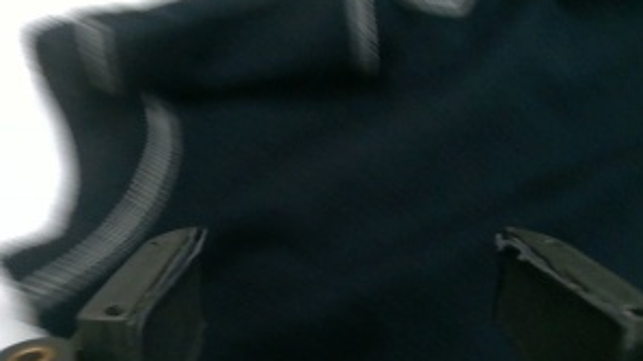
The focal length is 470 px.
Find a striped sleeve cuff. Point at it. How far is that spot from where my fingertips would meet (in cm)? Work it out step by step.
Where the fingertips would meet: at (340, 262), depth ~ 11.4 cm
Striped sleeve cuff: at (134, 199), depth ~ 18.3 cm
Ahead = object depth - fingertip depth = 18.3 - 11.4 = 6.9 cm
Right of the fingertips ~ -7.4 cm
Down from the fingertips ~ -2.0 cm
Straight-line distance = sqrt(ahead**2 + right**2 + down**2) = sqrt(6.9**2 + (-7.4)**2 + (-2.0)**2) = 10.3 cm
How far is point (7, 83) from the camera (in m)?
0.213
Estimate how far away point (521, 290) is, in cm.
9.2
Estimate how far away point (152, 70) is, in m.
0.204
